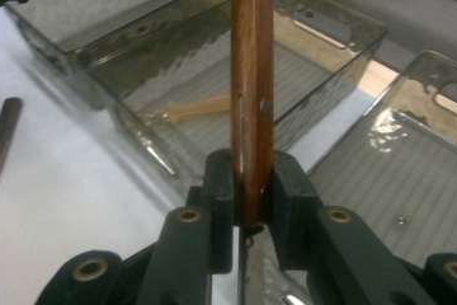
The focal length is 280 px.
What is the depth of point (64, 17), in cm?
36.2
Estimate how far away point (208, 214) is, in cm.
7.0
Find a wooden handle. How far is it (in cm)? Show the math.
Location: (251, 95)
Edge pixels: (231, 114), (272, 114)
Size in the image = 272 − 231 = 41 px
Real size ≈ 1.3 cm
Distance = focal length × real size / size in the image = 280 × 1.3 / 41 = 8.9 cm
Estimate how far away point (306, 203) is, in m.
0.071
